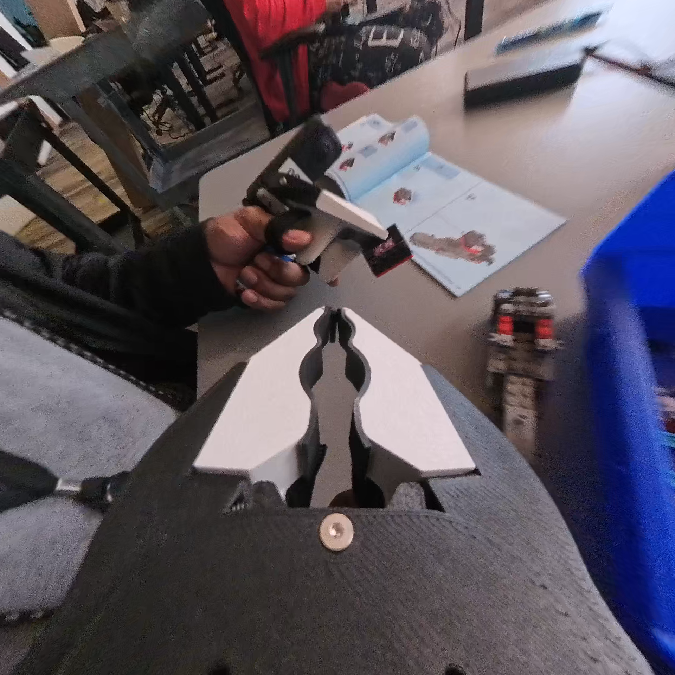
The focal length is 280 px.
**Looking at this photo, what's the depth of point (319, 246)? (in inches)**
About 9.0 in.

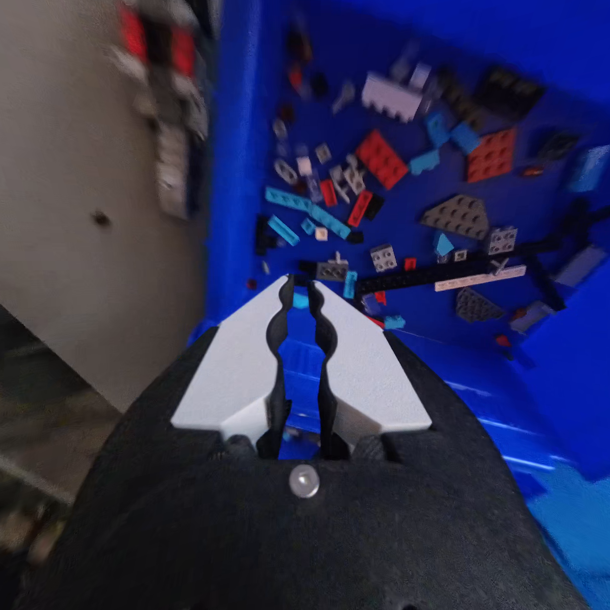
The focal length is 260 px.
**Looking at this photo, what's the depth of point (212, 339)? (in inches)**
About 3.5 in.

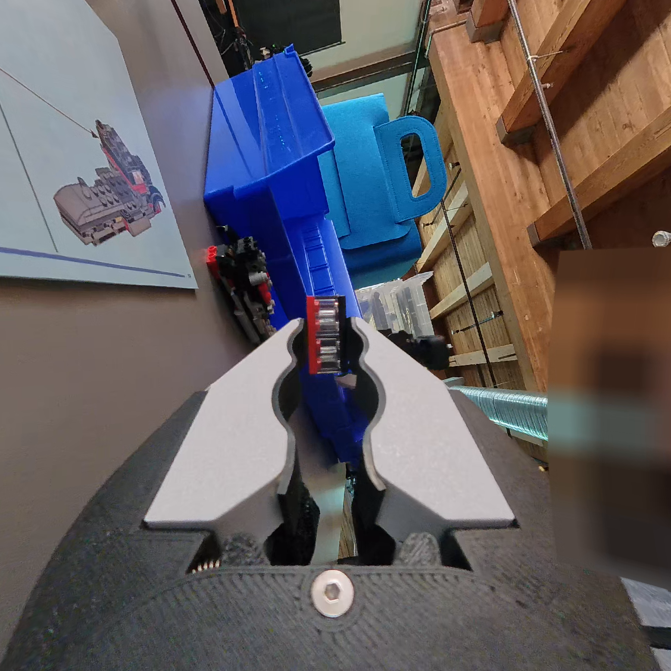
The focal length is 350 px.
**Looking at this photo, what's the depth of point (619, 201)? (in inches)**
About 118.4 in.

